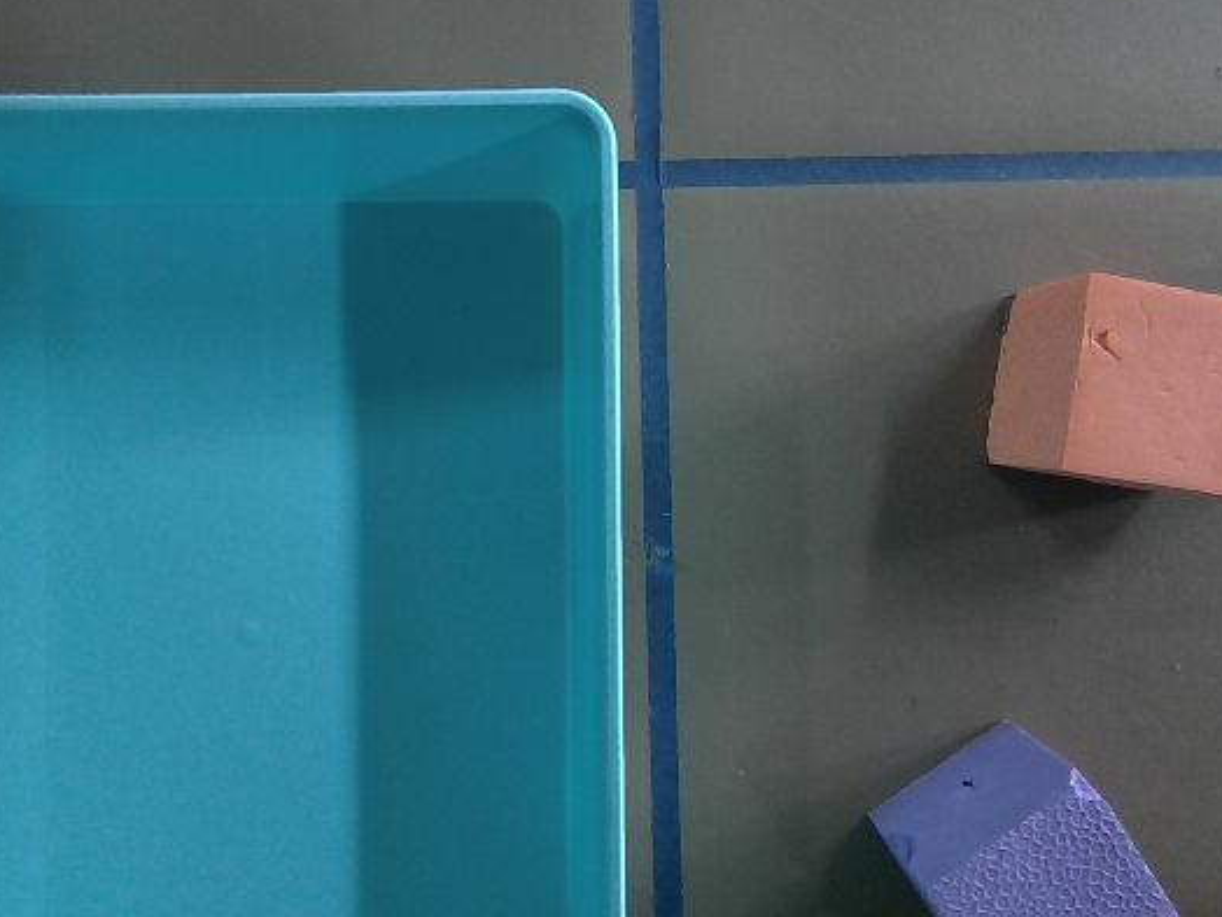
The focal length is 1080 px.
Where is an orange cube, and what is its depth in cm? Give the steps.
Position in the image: (1134, 381)
Edge pixels: (1123, 483), (1156, 285)
Span in pixels = sqrt((1156 - 1123)**2 + (483 - 285)**2) = 201 px
True span ~ 6.0 cm
Distance = focal length * true span / span in pixels = 1080 * 6.0 / 201 = 32.2 cm
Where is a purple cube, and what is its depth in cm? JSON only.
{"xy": [1003, 829], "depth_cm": 32.4}
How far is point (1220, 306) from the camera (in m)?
0.33
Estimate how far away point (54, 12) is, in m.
0.38
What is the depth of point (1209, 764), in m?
0.38
